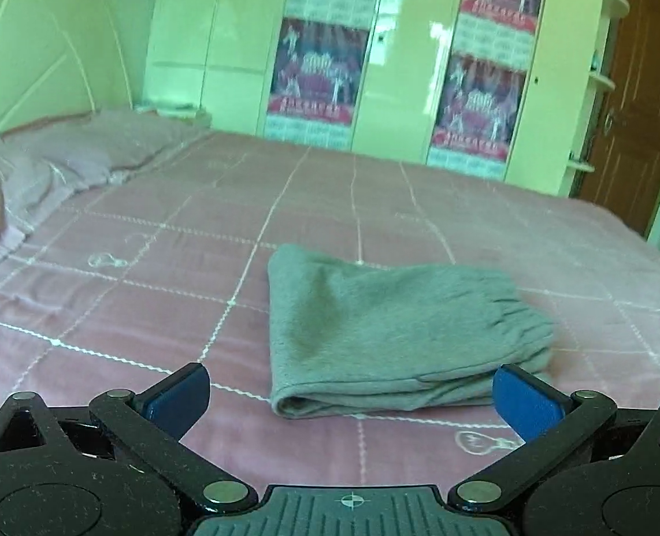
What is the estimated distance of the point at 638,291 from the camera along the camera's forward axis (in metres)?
0.710

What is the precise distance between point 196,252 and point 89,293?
16.9 centimetres

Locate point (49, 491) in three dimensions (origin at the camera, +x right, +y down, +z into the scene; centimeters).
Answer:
(-4.6, 3.6, 5.3)

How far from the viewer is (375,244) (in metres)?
0.709

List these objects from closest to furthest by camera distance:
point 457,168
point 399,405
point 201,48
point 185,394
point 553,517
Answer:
point 553,517
point 185,394
point 399,405
point 201,48
point 457,168

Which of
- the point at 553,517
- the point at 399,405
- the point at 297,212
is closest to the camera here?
the point at 553,517

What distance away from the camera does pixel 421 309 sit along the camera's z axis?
0.470 metres

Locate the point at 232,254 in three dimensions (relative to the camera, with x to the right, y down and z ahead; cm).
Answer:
(-13.5, -1.9, 60.1)

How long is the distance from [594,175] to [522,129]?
3.077 ft

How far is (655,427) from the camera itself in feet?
0.219

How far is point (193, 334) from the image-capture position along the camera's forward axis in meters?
0.427

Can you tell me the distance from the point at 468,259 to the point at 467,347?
340mm

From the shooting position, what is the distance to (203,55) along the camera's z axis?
5.800 ft

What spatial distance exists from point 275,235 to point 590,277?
0.591 metres

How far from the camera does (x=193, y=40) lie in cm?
172.8

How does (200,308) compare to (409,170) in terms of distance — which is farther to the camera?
(409,170)

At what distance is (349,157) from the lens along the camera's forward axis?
1.324 m

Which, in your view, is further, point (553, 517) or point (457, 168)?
point (457, 168)

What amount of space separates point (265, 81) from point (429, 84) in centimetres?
73.9

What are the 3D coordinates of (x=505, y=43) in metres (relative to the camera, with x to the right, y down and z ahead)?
(0.805, -1.043, 1.727)

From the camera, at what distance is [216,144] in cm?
120.6

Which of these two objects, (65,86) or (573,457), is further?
(65,86)

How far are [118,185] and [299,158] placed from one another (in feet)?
1.808
